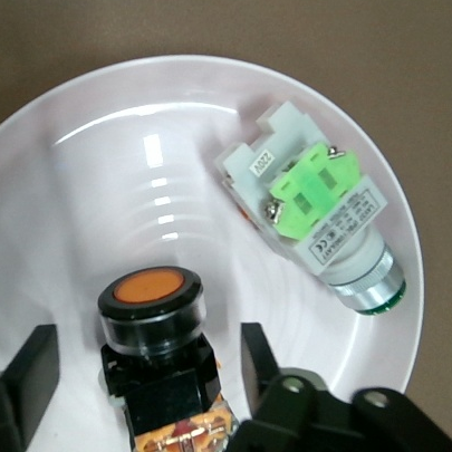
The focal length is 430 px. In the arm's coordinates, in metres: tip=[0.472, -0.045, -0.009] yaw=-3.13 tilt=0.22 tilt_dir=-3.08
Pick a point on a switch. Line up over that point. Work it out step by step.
Switch: pixel (152, 324)
Spot straight below the gripper: (148, 343)
Gap right in the image: about -0.004 m
Gap up in the image: about 0.021 m
Image right, in the arm's axes = (cos(yaw), sin(yaw)) = (cos(-3.13), sin(-3.13)) = (-1.000, -0.012)
Image up, in the arm's axes = (-sin(yaw), cos(yaw)) = (0.012, -1.000)
Move = gap right * image right + gap up * image up = -0.004 * (-1.000, -0.012) + 0.021 * (0.012, -1.000) = (0.004, -0.021) m
Target = tip + move = (0.472, -0.045) + (0.004, -0.021) = (0.476, -0.066) m
Length of the move = sqrt(0.004^2 + (-0.021)^2) = 0.021 m
Lined up already (within 0.02 m)? 0.021 >= 0.02, so no
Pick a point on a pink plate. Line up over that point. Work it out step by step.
Pink plate: pixel (18, 218)
Spot straight below the gripper: (148, 343)
Gap right in the image: about -0.043 m
Gap up in the image: about 0.052 m
Image right, in the arm's axes = (cos(yaw), sin(yaw)) = (cos(-3.13), sin(-3.13)) = (-1.000, -0.012)
Image up, in the arm's axes = (-sin(yaw), cos(yaw)) = (0.012, -1.000)
Move = gap right * image right + gap up * image up = -0.043 * (-1.000, -0.012) + 0.052 * (0.012, -1.000) = (0.044, -0.051) m
Target = tip + move = (0.472, -0.045) + (0.044, -0.051) = (0.516, -0.096) m
Length of the move = sqrt(0.044^2 + (-0.051)^2) = 0.067 m
Lined up already (within 0.02 m)? 0.067 >= 0.02, so no
